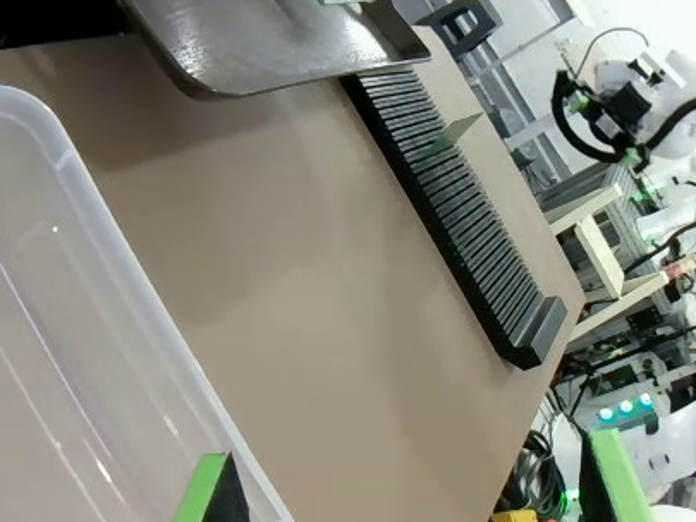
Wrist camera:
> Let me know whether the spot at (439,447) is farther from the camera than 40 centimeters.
yes
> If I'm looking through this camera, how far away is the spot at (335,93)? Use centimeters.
Its depth is about 74.8 centimeters.
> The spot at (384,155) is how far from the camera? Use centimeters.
Somewhere near 77.2 centimeters.
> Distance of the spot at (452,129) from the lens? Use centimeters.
I'd say 91.4 centimeters.
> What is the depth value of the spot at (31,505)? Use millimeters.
About 302 millimeters.
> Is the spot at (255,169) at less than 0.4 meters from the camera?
no
